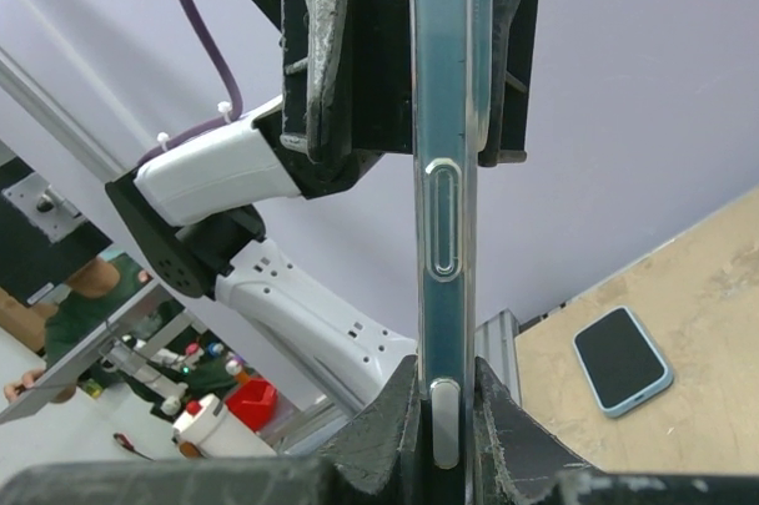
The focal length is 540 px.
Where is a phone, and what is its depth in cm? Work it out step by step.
Position in the image: (628, 373)
Edges: (589, 380), (651, 341)
Span in the image = √((651 − 589)² + (380 − 341)²) = 73 px
Physical span ≈ 7.4 cm
Depth = focal length × physical span / span in the image = 540 × 7.4 / 73 = 54.7 cm
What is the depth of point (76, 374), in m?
1.12
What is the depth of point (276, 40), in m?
0.67
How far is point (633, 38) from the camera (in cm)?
63.6
